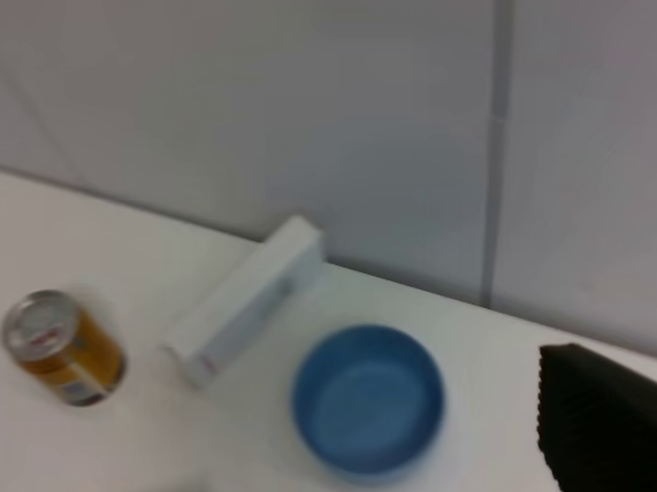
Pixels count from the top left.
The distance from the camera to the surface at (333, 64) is 435 mm.
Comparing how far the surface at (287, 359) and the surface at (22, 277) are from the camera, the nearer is the surface at (287, 359).
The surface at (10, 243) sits 736 mm from the camera.
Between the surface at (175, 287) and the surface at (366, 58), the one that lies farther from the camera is the surface at (175, 287).
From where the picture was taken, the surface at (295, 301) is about 631 mm away.
